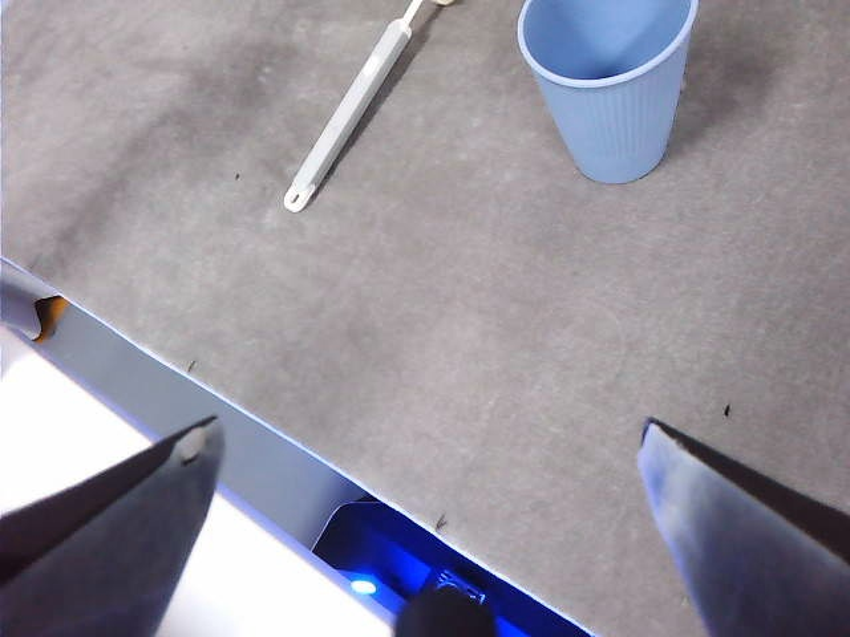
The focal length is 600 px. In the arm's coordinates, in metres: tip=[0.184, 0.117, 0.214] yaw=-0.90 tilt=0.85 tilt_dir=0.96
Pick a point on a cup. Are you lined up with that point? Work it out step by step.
Cup: at (611, 88)
Going straight down, the gripper lands at: (552, 526)
Error right in the image ≈ 0.054 m
Error up in the image ≈ 0.177 m
Image right, in the arm's axes = (cos(yaw), sin(yaw)) = (cos(-0.90), sin(-0.90)) = (0.622, -0.783)
Image up, in the arm's axes = (-sin(yaw), cos(yaw)) = (0.783, 0.622)
Move = error right * image right + error up * image up = 0.054 * (0.622, -0.783) + 0.177 * (0.783, 0.622) = (0.172, 0.068) m
New position = tip + move = (0.184, 0.117) + (0.172, 0.068) = (0.356, 0.185) m
Distance to move = sqrt(0.172^2 + 0.068^2) = 0.185 m
Lined up (within 0.02 m)? 0.185 >= 0.02, so no
